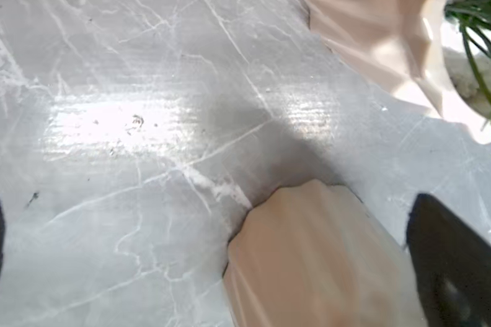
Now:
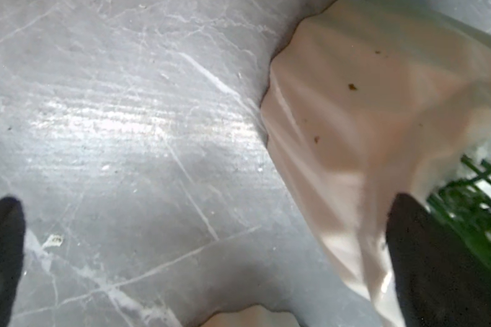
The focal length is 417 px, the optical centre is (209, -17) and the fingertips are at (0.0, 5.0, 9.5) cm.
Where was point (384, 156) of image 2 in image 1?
out of view
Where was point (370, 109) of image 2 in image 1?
out of view
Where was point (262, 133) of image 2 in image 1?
[304, 12]
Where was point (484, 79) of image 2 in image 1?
out of view
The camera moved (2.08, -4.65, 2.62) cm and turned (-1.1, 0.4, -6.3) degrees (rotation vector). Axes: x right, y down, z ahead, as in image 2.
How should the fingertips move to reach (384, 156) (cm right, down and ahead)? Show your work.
Match in image 1: out of view, so can't triangulate
Depth ≈ 11.1 cm
Right of the camera ≈ 4.7 cm
Down from the camera ≈ 4.3 cm
From the fingertips = (right, down, depth) − fingertips = (4.7, 4.3, 11.1) − (0.0, 5.0, 9.5) = (4.7, -0.7, 1.6) cm
Is that point where the fingertips would close? no
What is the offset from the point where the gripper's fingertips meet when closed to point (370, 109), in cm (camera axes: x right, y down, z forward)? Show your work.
Match in image 1: out of view, so can't triangulate
Depth ≈ 12.0 cm
Right of the camera ≈ 4.6 cm
Down from the camera ≈ 3.4 cm
From the fingertips = (right, down, depth) − fingertips = (4.6, 3.4, 12.0) − (0.0, 5.0, 9.5) = (4.6, -1.6, 2.5) cm
Is that point where the fingertips would close? no
